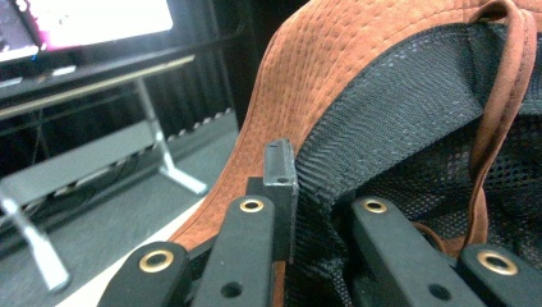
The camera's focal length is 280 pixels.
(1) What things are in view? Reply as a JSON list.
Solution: ["brown hat", "brown cord", "black gripper fingers", "table with metal legs", "bright screen", "black curtain"]
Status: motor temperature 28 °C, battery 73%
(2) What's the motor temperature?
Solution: 28 °C
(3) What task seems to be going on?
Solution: A gripper seems to be grasping or handling a hat.
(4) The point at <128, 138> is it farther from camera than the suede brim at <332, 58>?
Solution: Yes
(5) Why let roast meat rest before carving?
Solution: Resting helps the meat hold on to its juices when it is cut.
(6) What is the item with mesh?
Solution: It looks like a brown hat with dark mesh and a cord.
